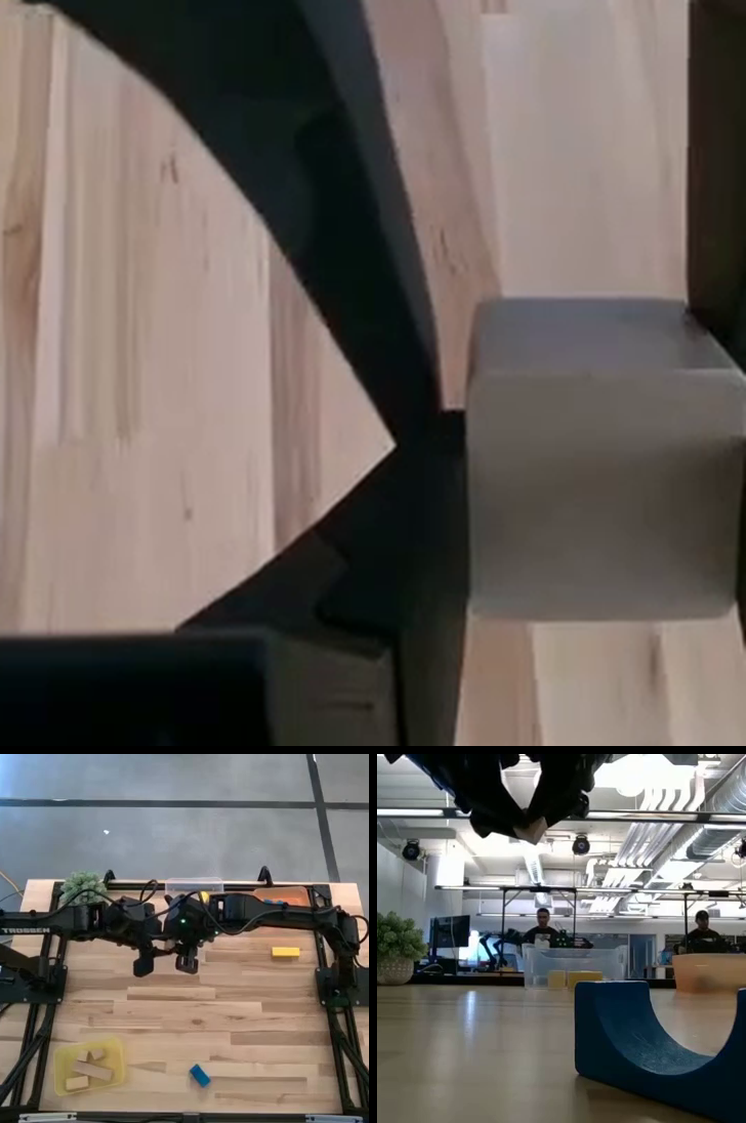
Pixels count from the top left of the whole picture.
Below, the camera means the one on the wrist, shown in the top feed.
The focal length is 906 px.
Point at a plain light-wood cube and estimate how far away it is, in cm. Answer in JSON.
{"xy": [602, 458], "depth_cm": 9.8}
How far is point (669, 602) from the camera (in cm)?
10.1
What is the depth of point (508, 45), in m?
0.37
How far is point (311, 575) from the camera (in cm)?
6.7
